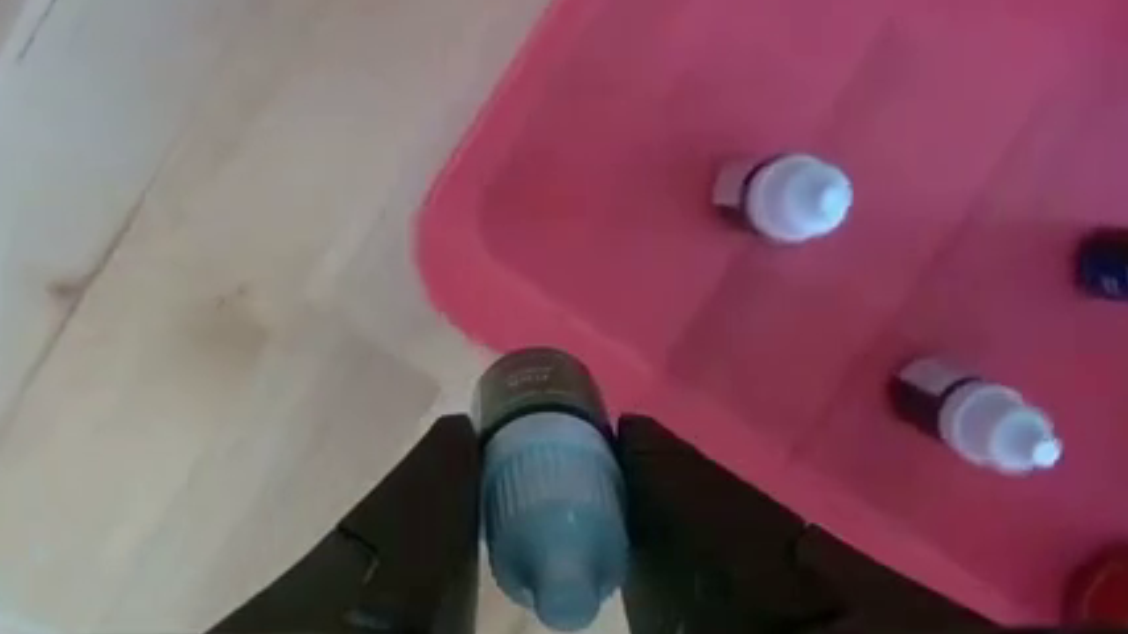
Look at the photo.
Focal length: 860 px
<question>width of the white cap located at x=997, y=429 less than 30 mm?</question>
<answer>yes</answer>
<question>Which lateral direction should the small white-capped bottle located at x=785, y=191 be displaced in so that it is horizontally centred in the frame, the camera remaining stationary?</question>
<answer>left</answer>
<question>Given the white cap located at x=997, y=429, is the red tray located at x=1007, y=22 down or up from it in the picture?</question>
<answer>up</answer>
<question>Horizontal position check: is the red tray located at x=1007, y=22 right or left of the small white-capped bottle located at x=785, y=191 in the image?</question>
<answer>right</answer>
